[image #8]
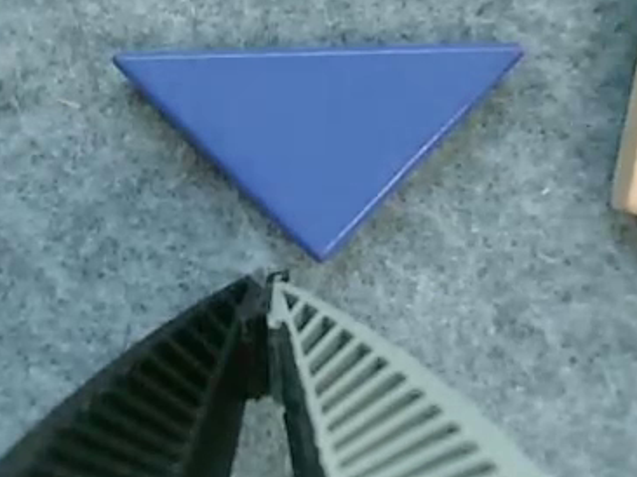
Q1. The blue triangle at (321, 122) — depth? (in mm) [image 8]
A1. 113 mm

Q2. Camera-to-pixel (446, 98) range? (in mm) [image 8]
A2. 116 mm

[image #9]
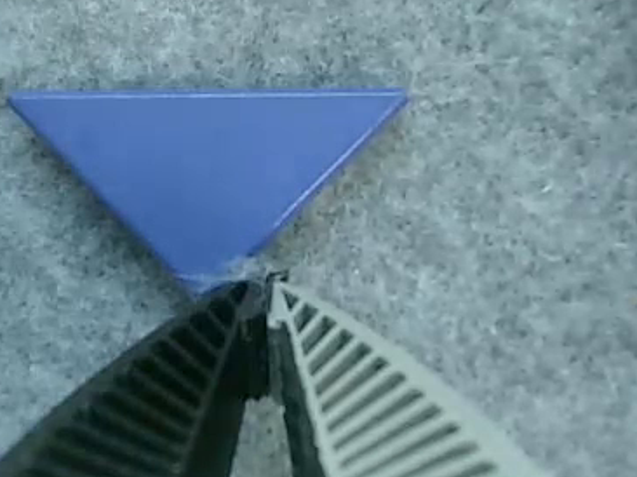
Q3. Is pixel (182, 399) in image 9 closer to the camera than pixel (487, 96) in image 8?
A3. Yes

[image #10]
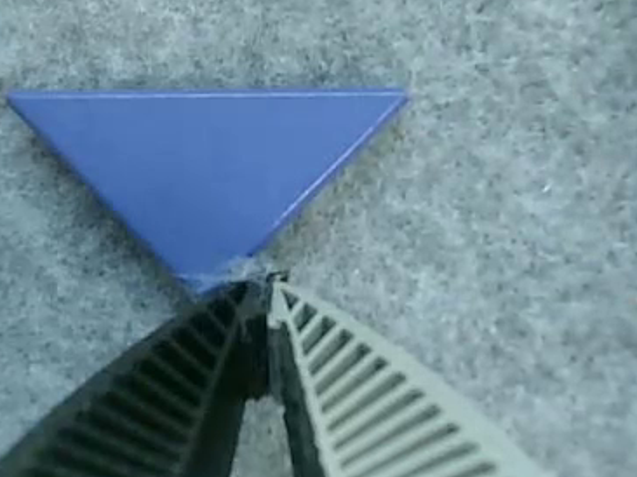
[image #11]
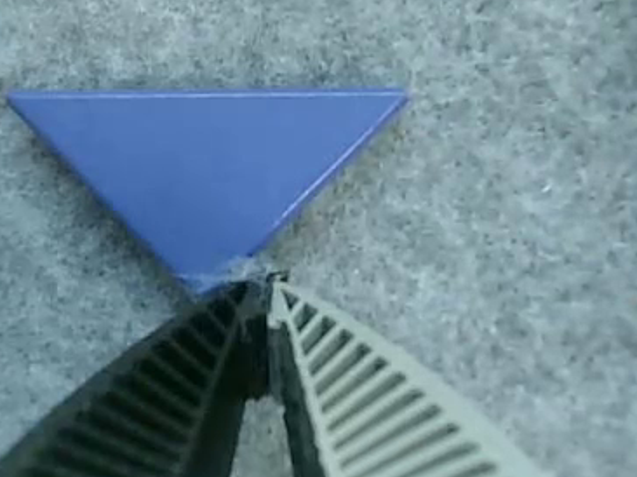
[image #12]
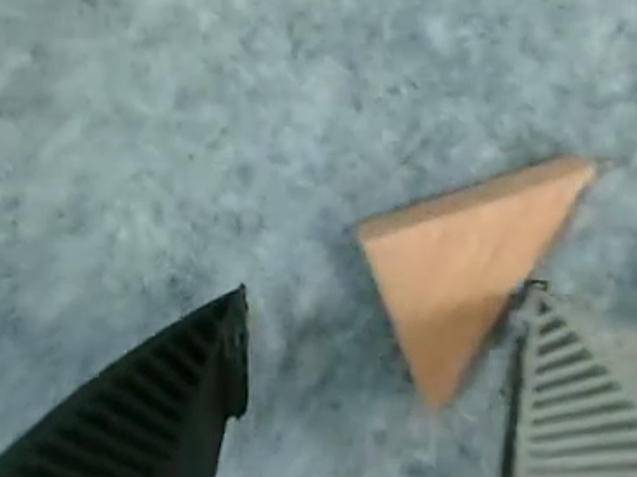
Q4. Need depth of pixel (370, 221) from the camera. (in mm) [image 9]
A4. 126 mm

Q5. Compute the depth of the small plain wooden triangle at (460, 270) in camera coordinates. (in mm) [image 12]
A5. 115 mm

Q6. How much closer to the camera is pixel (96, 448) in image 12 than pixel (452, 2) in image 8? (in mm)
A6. 33 mm

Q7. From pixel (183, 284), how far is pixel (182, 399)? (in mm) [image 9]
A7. 27 mm

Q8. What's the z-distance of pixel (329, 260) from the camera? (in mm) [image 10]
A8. 127 mm

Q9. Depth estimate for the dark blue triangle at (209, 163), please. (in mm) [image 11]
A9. 121 mm

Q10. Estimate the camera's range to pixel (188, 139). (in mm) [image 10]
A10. 120 mm

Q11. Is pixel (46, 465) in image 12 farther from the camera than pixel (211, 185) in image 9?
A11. No

